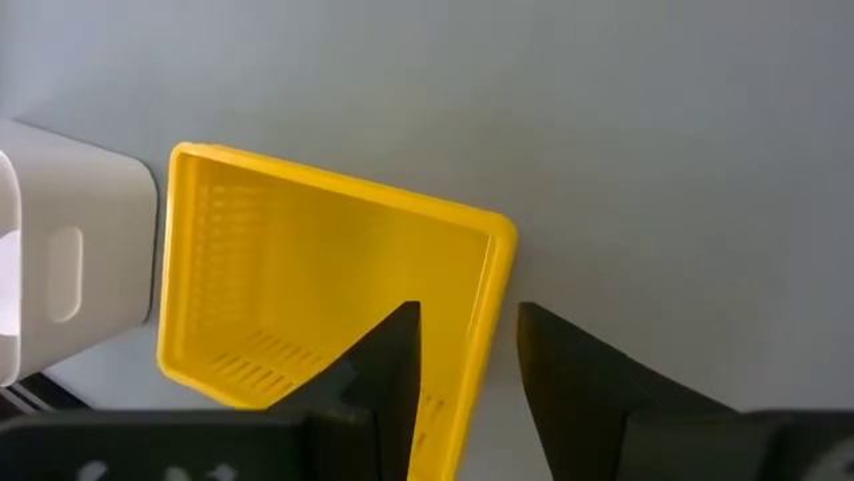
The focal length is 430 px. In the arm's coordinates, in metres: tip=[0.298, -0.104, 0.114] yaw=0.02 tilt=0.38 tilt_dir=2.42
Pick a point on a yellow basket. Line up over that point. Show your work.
Yellow basket: at (320, 289)
Where the gripper would land: (517, 258)
Offset right in the picture ≈ -0.118 m
Offset up in the picture ≈ -0.023 m
Picture right, in the arm's axes = (cos(yaw), sin(yaw)) = (cos(0.02), sin(0.02)) = (1.000, 0.020)
Picture up, in the arm's axes = (-sin(yaw), cos(yaw)) = (-0.020, 1.000)
Move = offset right × picture right + offset up × picture up = -0.118 × (1.000, 0.020) + (-0.023) × (-0.020, 1.000) = (-0.118, -0.025) m
Goal = tip + move = (0.298, -0.104) + (-0.118, -0.025) = (0.180, -0.129) m
Length of the move = √((-0.118)² + (-0.025)²) = 0.121 m
Lined up already (within 0.02 m)? 0.121 ≥ 0.02, so no
